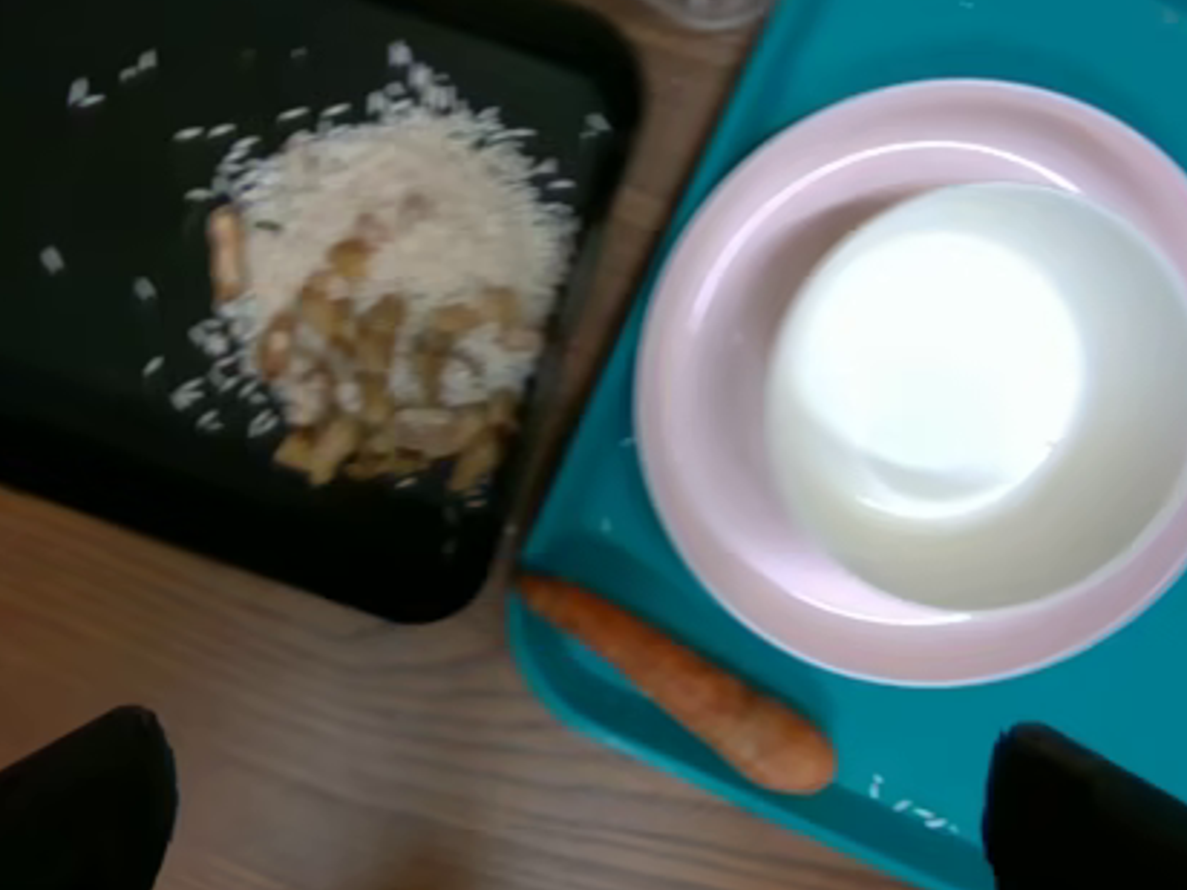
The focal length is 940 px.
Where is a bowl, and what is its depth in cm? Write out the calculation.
Location: (986, 393)
Edge pixels: (988, 185), (988, 609)
Apparent size = 609 − 185 = 424 px
True size ≈ 13.3 cm
Distance = focal length × true size / apparent size = 940 × 13.3 / 424 = 29.5 cm
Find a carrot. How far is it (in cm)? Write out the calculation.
Location: (767, 741)
Edge pixels: (523, 579), (828, 782)
Apparent size = √((828 − 523)² + (782 − 579)²) = 366 px
True size ≈ 11.9 cm
Distance = focal length × true size / apparent size = 940 × 11.9 / 366 = 30.6 cm
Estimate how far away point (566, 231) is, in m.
0.300
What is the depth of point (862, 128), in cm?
27.6
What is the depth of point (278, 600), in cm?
32.7
